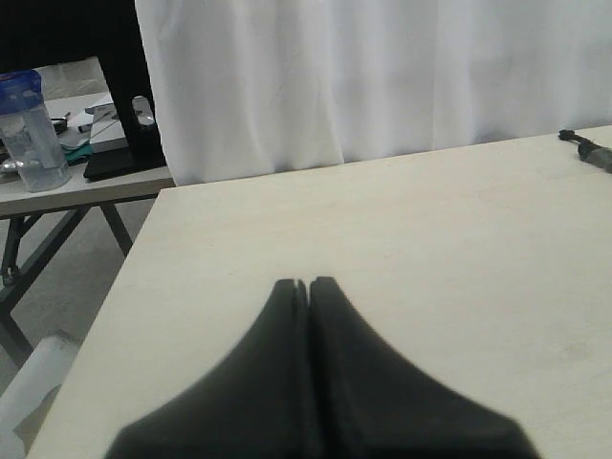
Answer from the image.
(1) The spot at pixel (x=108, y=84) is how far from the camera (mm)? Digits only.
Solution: 765
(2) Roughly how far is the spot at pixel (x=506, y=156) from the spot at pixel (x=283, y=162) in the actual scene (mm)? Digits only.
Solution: 310
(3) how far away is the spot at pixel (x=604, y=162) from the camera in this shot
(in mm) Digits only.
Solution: 576
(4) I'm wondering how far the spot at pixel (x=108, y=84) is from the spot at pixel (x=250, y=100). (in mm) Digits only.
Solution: 280
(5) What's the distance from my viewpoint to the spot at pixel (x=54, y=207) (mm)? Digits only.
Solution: 776
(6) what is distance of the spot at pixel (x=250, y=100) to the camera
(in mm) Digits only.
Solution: 635
